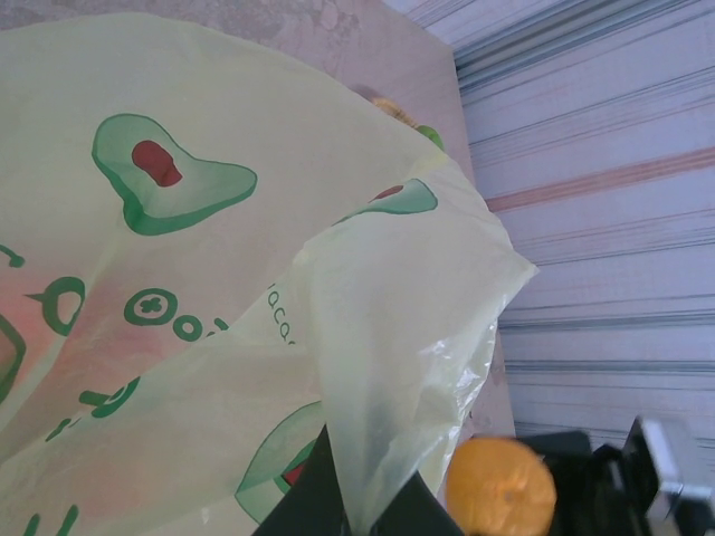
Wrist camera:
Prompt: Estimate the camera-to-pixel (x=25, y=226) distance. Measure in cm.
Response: 21.8 cm

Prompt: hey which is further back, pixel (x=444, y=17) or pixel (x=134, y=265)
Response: pixel (x=444, y=17)

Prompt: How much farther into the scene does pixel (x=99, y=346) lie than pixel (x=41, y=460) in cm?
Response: 3.7 cm

